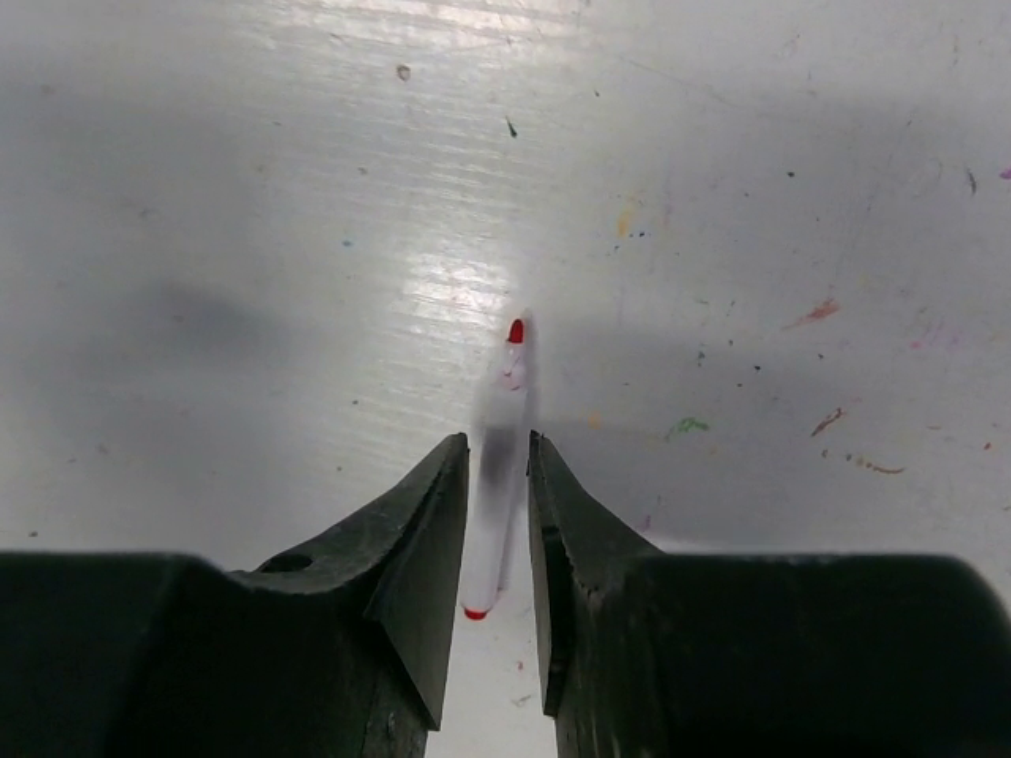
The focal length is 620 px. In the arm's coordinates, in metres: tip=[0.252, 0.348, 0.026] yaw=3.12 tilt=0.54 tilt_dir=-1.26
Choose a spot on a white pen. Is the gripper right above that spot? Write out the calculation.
White pen: at (496, 488)
Going straight down, the gripper lands at: (505, 432)
Offset right in the image ≈ -0.003 m
Offset up in the image ≈ -0.017 m
Image right, in the arm's axes = (cos(yaw), sin(yaw)) = (cos(3.12), sin(3.12)) = (-1.000, 0.022)
Image up, in the arm's axes = (-sin(yaw), cos(yaw)) = (-0.022, -1.000)
Move = offset right · image right + offset up · image up = -0.003 · (-1.000, 0.022) + (-0.017) · (-0.022, -1.000) = (0.003, 0.017) m
Goal = tip + move = (0.252, 0.348) + (0.003, 0.017) = (0.255, 0.365) m
Distance to move = √(0.003² + 0.017²) = 0.017 m
Lined up (within 0.02 m)? 0.017 < 0.02, so yes
